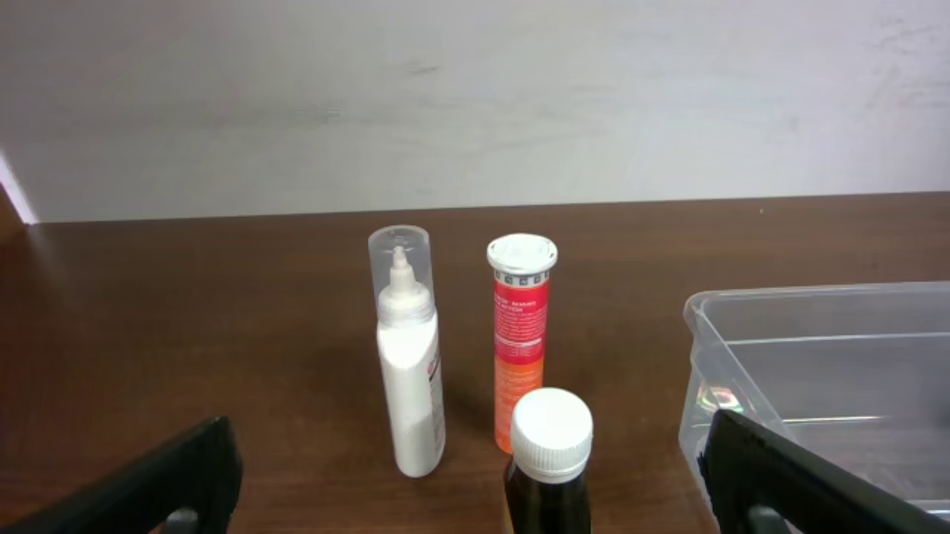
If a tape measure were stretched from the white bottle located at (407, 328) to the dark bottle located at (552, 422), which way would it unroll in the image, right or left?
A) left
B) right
B
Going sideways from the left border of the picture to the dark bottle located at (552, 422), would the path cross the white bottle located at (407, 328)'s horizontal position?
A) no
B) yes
B
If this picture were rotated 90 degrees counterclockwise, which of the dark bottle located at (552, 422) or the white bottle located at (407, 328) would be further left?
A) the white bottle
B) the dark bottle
A
